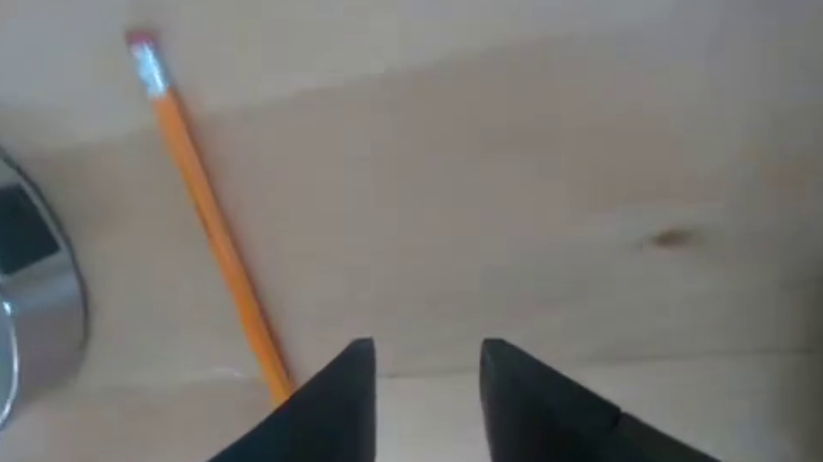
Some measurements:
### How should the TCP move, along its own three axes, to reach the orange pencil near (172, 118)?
To bring the fingertips to the orange pencil near (172, 118), the gripper must move 72mm left, 40mm up and 82mm forward.

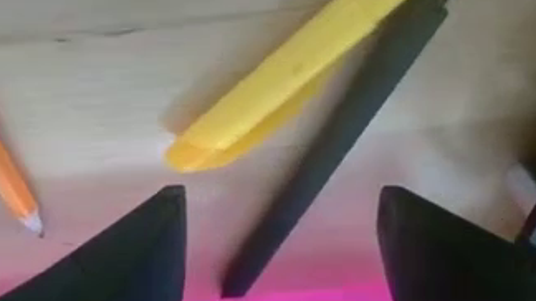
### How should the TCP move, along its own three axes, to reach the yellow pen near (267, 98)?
To bring the fingertips to the yellow pen near (267, 98), the gripper must move 2mm left, 13mm up and 34mm forward.

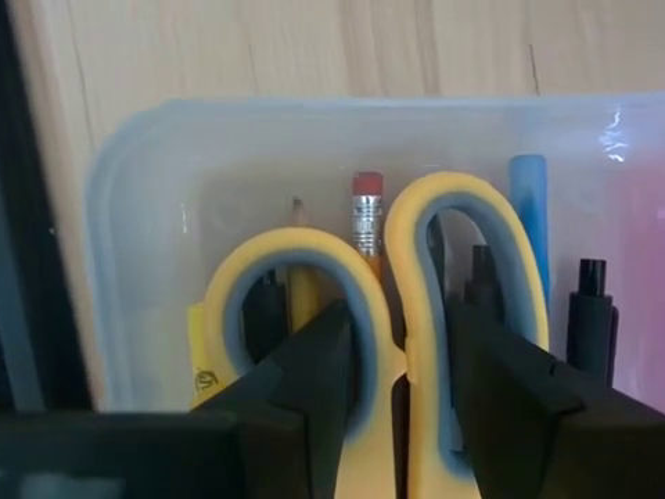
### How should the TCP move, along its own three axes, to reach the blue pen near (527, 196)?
To bring the fingertips to the blue pen near (527, 196), the gripper must move 34mm right, 28mm up and 18mm forward.

